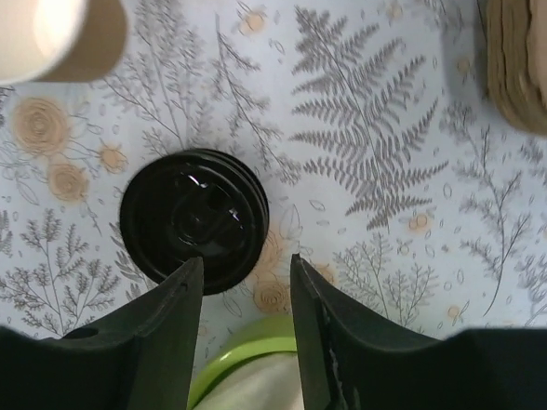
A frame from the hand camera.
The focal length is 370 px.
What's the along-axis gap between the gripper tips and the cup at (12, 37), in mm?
144 millimetres.

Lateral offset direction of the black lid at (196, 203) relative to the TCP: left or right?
Left.

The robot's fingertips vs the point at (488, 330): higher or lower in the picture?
Higher.

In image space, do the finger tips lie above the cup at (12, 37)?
No.

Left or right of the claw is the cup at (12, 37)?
Left.

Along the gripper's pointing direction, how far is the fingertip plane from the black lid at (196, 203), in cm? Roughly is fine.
8 centimetres.

